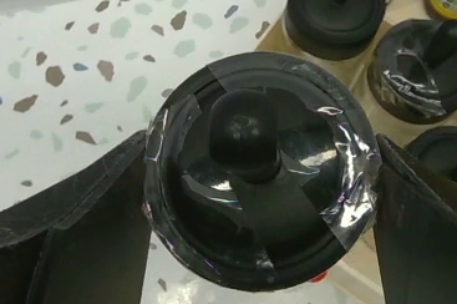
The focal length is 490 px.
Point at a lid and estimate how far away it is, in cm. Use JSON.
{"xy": [263, 161], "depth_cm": 10.2}
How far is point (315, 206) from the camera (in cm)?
11.8
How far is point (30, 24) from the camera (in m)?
0.412
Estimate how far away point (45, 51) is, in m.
0.403
